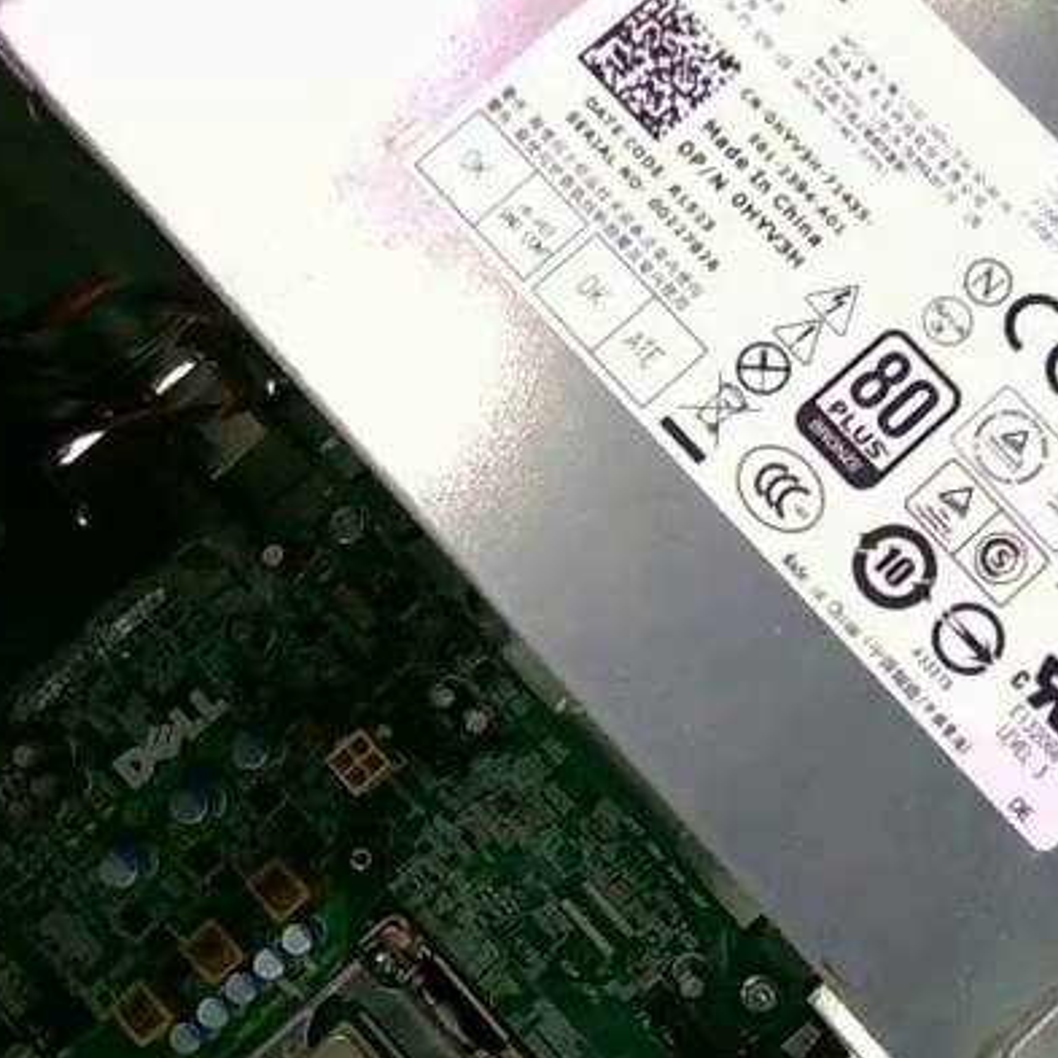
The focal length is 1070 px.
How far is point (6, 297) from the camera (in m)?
0.154
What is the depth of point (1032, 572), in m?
0.087
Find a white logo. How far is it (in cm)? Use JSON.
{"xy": [133, 765], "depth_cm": 22.4}
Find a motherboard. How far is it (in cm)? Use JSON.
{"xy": [289, 922], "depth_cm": 22.1}
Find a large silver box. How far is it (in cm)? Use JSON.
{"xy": [1008, 967], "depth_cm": 8.4}
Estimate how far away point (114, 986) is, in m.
0.221
